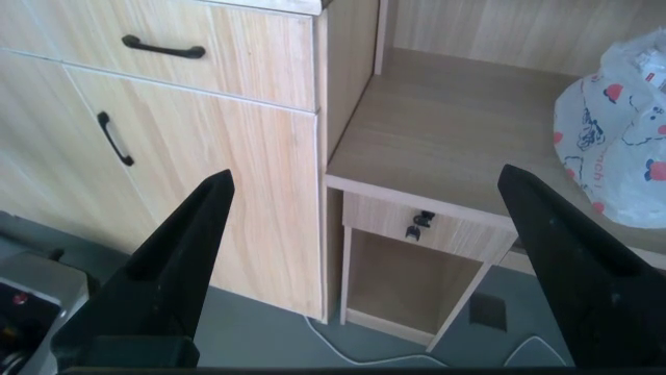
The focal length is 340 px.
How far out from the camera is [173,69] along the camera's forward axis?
48.2 centimetres

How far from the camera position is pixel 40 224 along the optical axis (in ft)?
4.239

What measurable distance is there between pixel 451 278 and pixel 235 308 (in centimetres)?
65.1

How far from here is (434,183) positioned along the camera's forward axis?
0.530 meters

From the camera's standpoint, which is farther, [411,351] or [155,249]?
[411,351]

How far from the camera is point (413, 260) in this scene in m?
1.045

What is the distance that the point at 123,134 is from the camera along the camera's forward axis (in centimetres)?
63.6

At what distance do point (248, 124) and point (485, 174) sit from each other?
0.379m

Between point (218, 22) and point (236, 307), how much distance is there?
88.3cm

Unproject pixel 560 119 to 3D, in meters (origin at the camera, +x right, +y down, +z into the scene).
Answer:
(0.384, -0.131, 0.569)

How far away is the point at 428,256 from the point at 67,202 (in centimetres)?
107.7

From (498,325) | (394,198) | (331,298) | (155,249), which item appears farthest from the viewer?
(498,325)

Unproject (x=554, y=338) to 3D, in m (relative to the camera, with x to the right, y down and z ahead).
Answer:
(0.680, 0.427, 1.041)

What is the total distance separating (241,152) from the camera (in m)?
0.565

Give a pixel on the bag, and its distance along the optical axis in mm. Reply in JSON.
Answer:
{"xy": [614, 125], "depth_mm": 455}

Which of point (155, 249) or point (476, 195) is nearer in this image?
point (155, 249)

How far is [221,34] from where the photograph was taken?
0.421m

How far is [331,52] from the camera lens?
16.95 inches
